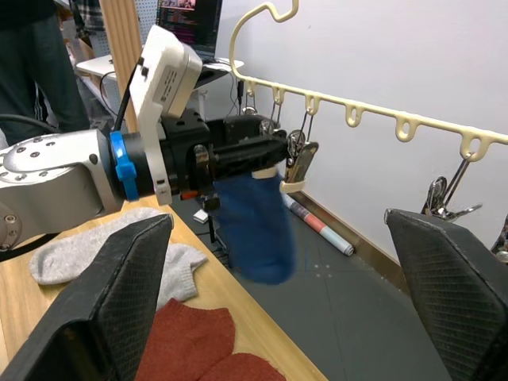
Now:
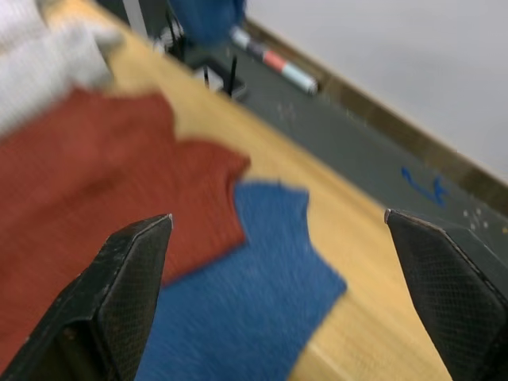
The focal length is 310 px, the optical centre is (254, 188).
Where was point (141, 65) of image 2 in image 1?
[216, 282]
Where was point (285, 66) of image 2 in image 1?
[323, 228]
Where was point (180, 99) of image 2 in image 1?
[240, 315]
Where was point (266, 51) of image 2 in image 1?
[307, 214]
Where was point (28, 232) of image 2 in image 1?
out of view
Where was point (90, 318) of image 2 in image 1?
on the gripper
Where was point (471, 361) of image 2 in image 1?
on the gripper
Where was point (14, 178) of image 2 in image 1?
hidden
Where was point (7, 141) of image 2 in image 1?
hidden
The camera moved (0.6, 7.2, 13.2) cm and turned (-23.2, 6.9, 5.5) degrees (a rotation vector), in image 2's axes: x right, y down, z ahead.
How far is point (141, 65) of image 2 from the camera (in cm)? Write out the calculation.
In image 1: (216, 282)
Lens distortion: small
Corrected for the turn = (216, 282) rotated by (23.2, -6.9, -5.5) degrees = (182, 159)
Parallax in y = 159 - 65 = 94 px
Pixels from centre = 159 - 188 = -29 px
Depth = (focal length * move down - pixels from centre * move ahead) / parallax = (310 * 7.2 - (-29) * 13.2) / 94 = (2232 - (-382.8)) / 94 = 2614.8 / 94 = 27.8 cm
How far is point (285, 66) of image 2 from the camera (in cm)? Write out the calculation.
In image 1: (323, 228)
Lens distortion: small
Corrected for the turn = (323, 228) rotated by (23.2, -6.9, -5.5) degrees = (283, 95)
Parallax in y = 95 - 66 = 29 px
Pixels from centre = 95 - 188 = -93 px
Depth = (focal length * move down - pixels from centre * move ahead) / parallax = (310 * 7.2 - (-93) * 13.2) / 29 = (2232 - (-1227.6)) / 29 = 3459.6 / 29 = 119.3 cm
